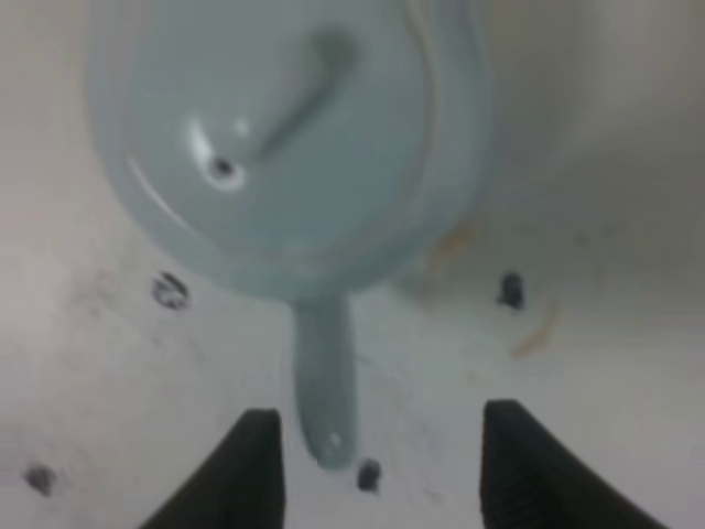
Query: Would you say point 67,462 or point 138,45 is farther from the camera?
Result: Probably point 67,462.
Query: Give the depth of point 72,183 relative to the camera. Use centimeters.
Result: That's 18.4 cm.
Query: Is point 28,382 less than 10 cm away from where the picture was taken? (yes/no)
Result: no
Query: What's the camera's distance to point 88,130, in centimeters?
Result: Its depth is about 18.2 cm.
Query: How far are point 28,382 and point 644,303 from each other, in centimeters?
Result: They're about 18.0 cm apart.
Query: So how far away from us is point 644,303 in this picture, in centimeters?
Result: Roughly 19.1 cm from the viewpoint.
Query: What is the distance between the camera and point 89,261, in centimeters?
Result: It's about 18.5 cm away.
